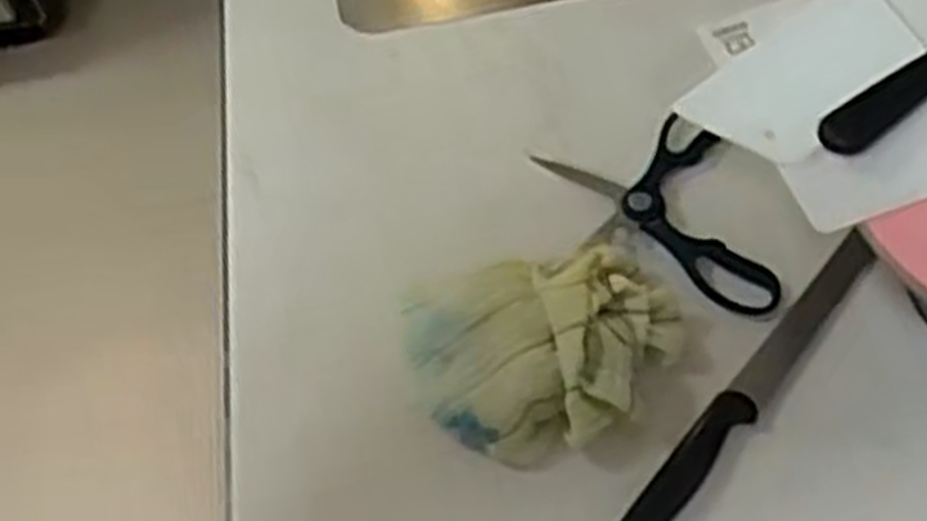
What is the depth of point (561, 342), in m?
0.653
